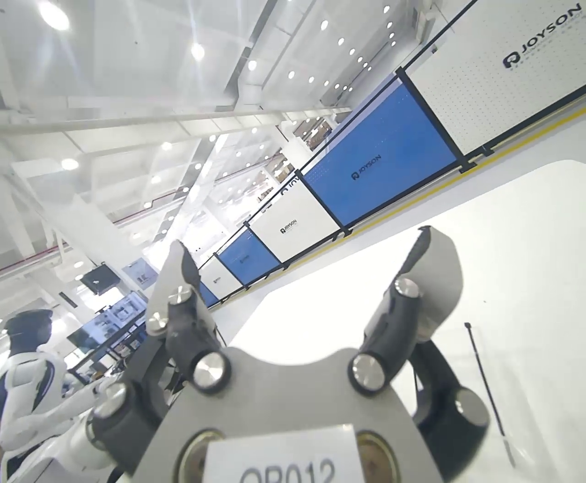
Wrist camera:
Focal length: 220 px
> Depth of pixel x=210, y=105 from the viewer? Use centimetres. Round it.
642 centimetres
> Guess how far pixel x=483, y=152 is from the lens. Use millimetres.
1755 millimetres
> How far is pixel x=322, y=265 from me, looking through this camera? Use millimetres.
2540 millimetres
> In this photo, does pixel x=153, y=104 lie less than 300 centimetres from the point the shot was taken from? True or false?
false
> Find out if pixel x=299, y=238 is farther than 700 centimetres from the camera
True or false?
false
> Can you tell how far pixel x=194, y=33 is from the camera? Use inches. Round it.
182 inches
